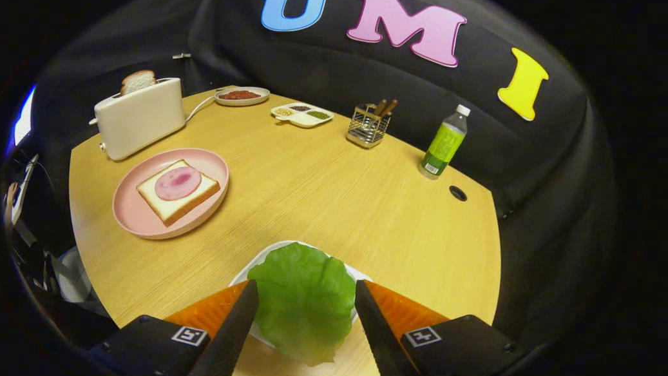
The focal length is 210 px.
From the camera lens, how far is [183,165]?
281 millimetres

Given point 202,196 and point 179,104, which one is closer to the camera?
point 202,196

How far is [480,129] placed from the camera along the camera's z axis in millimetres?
525

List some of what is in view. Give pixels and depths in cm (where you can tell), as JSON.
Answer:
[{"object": "white toaster", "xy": [139, 123]}, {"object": "upright green bottle", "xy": [443, 144], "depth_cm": 42.2}, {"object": "white tray", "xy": [241, 278]}, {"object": "leafy greens", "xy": [301, 307]}, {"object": "bench", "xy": [346, 200], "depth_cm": 34.8}, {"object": "wire holder", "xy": [369, 126]}]

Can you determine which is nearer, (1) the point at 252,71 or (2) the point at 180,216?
(2) the point at 180,216

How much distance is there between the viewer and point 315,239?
0.27 metres

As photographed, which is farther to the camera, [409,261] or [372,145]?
[372,145]

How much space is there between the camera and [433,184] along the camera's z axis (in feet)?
1.51

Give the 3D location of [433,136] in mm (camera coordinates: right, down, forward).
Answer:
(329, -197, 622)

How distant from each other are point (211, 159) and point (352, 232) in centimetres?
26.6

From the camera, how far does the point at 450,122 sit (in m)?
0.40

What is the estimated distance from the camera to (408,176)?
1.506ft

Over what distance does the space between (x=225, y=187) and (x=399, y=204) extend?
0.29 metres

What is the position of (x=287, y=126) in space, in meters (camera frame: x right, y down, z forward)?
(-0.118, -0.188, 0.525)

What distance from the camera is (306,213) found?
306 mm

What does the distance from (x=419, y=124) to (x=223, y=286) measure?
2.278 ft

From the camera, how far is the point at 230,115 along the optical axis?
522 mm

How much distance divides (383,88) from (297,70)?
1.068ft
